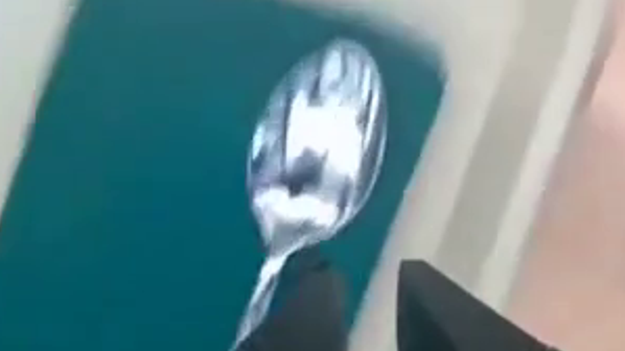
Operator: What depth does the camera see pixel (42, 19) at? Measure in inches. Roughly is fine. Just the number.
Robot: 9
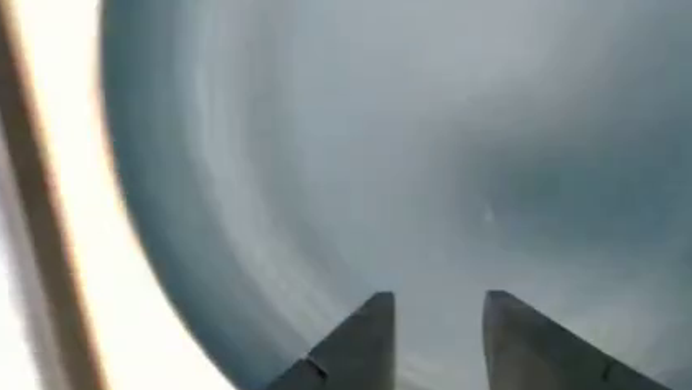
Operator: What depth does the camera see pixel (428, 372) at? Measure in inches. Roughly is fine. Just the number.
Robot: 7
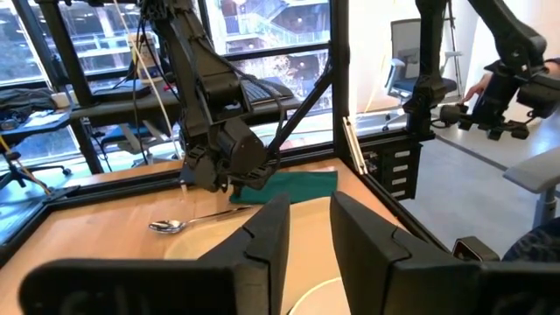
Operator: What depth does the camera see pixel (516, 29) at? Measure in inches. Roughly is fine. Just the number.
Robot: 20
